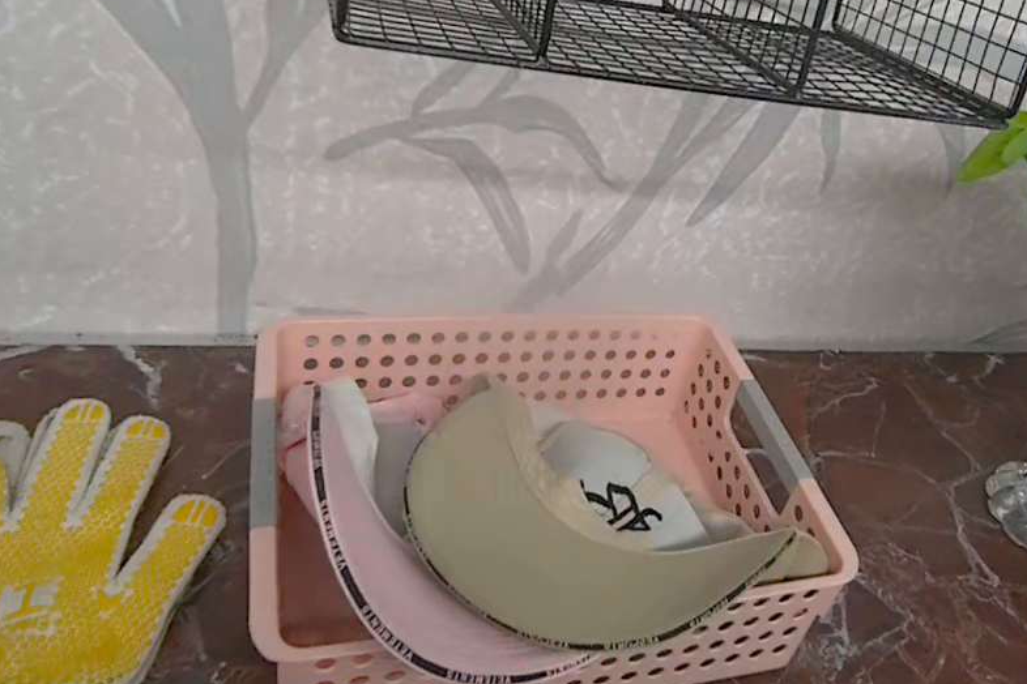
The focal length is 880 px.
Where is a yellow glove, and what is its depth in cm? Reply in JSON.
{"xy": [7, 628], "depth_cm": 39.9}
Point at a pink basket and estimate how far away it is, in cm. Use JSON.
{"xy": [652, 379], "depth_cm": 62.0}
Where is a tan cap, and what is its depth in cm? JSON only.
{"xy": [531, 563], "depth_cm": 39.3}
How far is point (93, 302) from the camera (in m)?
0.59
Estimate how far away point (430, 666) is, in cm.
32.6
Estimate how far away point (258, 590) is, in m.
0.37
